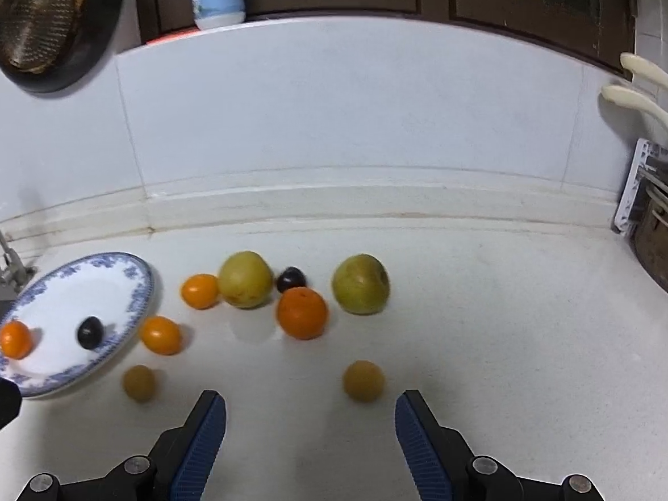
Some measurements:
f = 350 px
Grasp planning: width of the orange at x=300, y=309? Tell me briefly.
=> About 0.038 m, judging by the image.
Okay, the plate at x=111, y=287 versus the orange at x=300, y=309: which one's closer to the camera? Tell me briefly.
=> The orange is in front.
